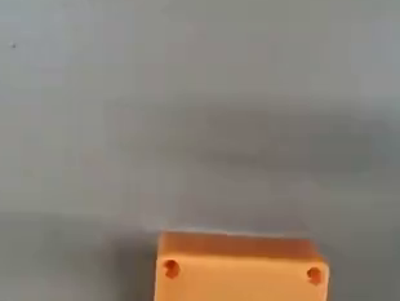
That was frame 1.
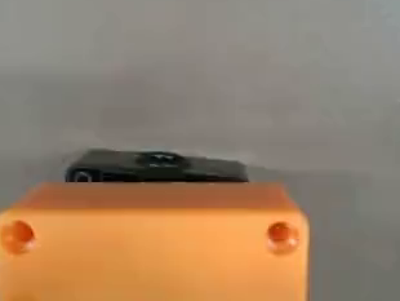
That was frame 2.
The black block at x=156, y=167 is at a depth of 7.7 inches.
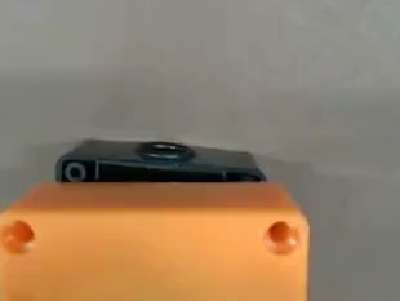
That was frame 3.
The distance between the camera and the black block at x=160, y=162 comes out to 6.7 inches.
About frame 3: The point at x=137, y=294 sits 4.9 inches from the camera.
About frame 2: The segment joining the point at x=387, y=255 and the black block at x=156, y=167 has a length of 4.4 inches.
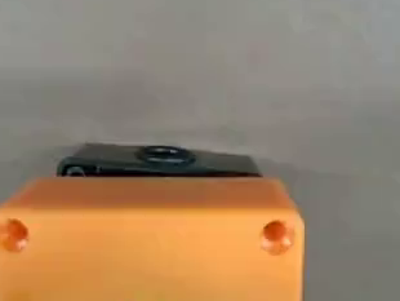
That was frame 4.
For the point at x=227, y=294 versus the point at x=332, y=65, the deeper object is the point at x=332, y=65.
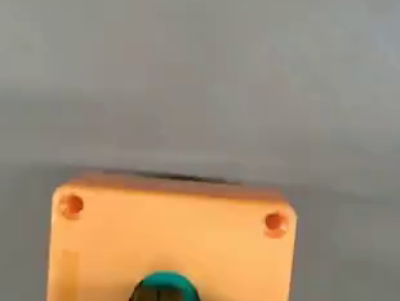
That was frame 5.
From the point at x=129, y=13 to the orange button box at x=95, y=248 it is 4.2 inches.
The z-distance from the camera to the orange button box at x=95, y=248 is 6.5 inches.
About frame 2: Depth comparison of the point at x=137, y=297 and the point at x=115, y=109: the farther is the point at x=115, y=109.
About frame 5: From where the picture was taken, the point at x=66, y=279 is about 6.5 inches away.
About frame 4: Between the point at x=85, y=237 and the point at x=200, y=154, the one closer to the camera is the point at x=85, y=237.
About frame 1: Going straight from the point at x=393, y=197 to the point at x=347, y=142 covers 1.5 inches.
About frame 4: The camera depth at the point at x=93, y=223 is 4.7 inches.
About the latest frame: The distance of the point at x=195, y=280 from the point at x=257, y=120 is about 3.4 inches.
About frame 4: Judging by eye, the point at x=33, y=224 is 4.7 inches from the camera.
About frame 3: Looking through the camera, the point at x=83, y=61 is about 7.4 inches away.
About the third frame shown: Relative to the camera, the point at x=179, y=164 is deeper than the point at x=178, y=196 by 1.3 inches.
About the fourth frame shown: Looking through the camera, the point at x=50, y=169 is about 7.8 inches away.
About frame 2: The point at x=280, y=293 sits 4.8 inches from the camera.
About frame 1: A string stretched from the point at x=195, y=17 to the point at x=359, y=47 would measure 3.1 inches.
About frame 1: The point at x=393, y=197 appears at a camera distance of 9.9 inches.
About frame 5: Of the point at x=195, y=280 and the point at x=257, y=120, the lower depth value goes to the point at x=195, y=280.
